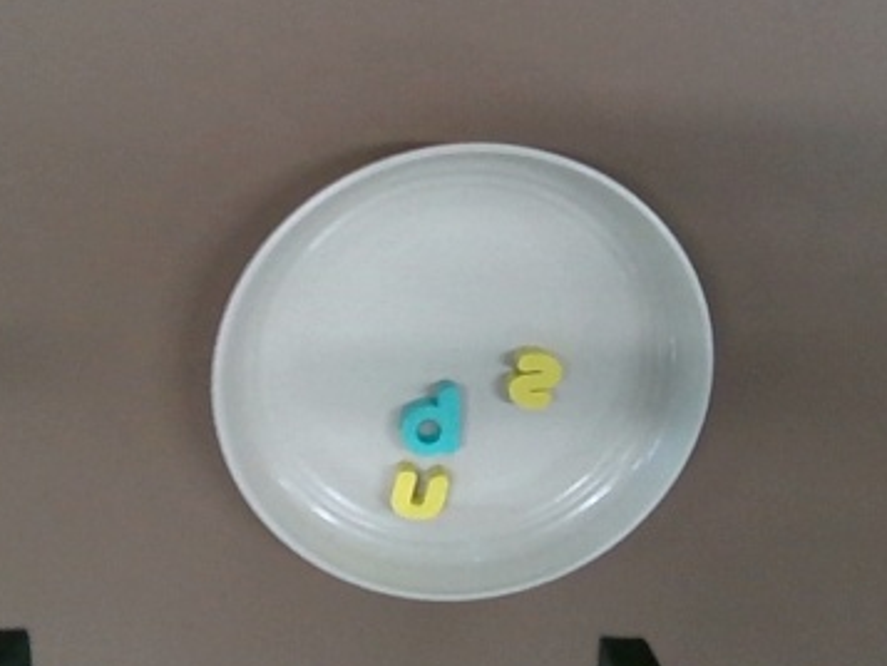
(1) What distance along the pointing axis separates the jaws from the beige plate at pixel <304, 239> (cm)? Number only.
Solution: 20.8
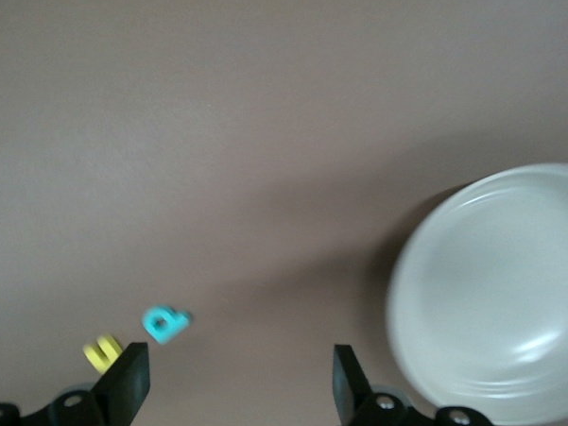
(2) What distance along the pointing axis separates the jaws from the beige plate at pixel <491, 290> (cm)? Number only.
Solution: 11.8
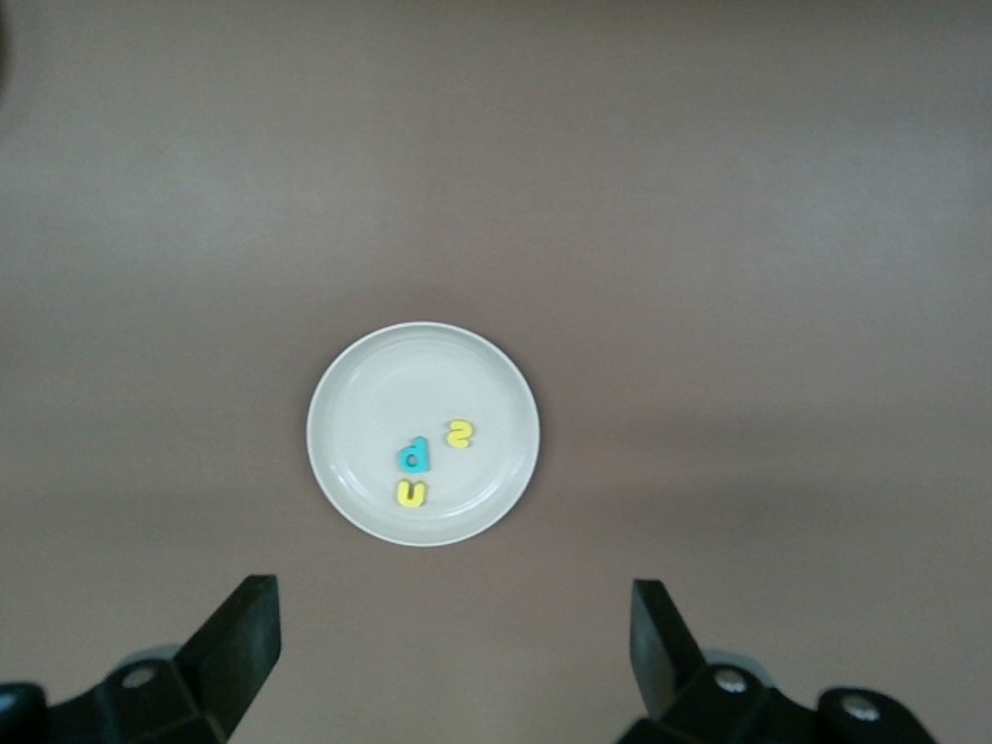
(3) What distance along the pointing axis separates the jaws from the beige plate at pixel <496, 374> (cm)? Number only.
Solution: 36.1
